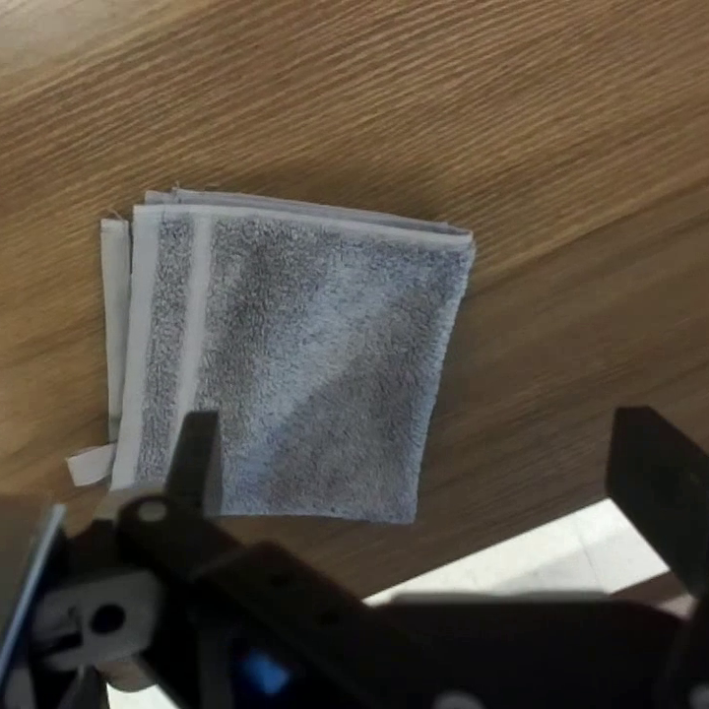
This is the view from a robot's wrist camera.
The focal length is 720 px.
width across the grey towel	6.6 inches
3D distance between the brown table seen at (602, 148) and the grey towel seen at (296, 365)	7.5 inches
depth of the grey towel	15.4 inches
